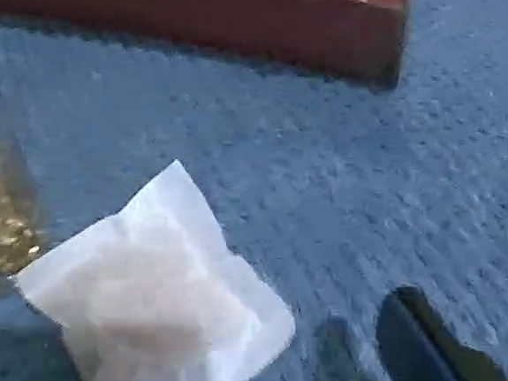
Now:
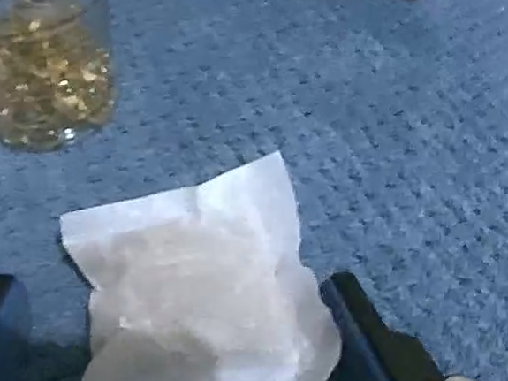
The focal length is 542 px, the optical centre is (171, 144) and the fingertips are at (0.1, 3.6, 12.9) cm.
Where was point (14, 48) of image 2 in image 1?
out of view
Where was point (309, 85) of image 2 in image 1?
[251, 220]
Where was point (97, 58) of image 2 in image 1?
[16, 213]
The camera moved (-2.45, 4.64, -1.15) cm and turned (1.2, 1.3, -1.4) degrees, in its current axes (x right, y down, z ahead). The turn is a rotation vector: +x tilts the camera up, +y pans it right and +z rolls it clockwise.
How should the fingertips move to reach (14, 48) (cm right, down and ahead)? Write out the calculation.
Match in image 1: out of view, so can't triangulate
Estimated depth ≈ 13.4 cm
Right of the camera ≈ -4.0 cm
Down from the camera ≈ -2.5 cm
From the fingertips = (right, down, depth) − fingertips = (-4.0, -2.5, 13.4) − (0.1, 3.6, 12.9) = (-4.1, -6.1, 0.5) cm
Would the fingertips close on that exact spot? no
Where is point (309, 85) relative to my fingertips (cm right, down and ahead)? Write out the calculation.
Match in image 1: (251, 220)
Lens distortion: small
With the camera's turn undone = (251, 220) rotated by (-1.2, -1.3, 1.4) degrees = (237, 233)
Disparity in y = 233 − 85 = 148 px
Pixels from centre = 233 − 144 = 89 px
Depth = (focal length × move down − pixels from centre × move ahead) ÷ disparity = (542 × 4.64 − 89 × (-1.15)) ÷ 148 = (2514.88 − (-102.35)) ÷ 148 = 2617.23 ÷ 148 = 17.7 cm
Right of the camera = (x − centre x) × depth ÷ focal length = (309 − 171) × 17.7 ÷ 542 = 4.5 cm
Down from the camera = (y − centre y) × depth ÷ focal length = (85 − 144) × 17.7 ÷ 542 = -1.9 cm
From the fingertips = (right, down, depth) − fingertips = (4.5, -1.9, 17.7) − (0.1, 3.6, 12.9) = (4.4, -5.5, 4.8) cm
Would the fingertips close on that exact spot? no
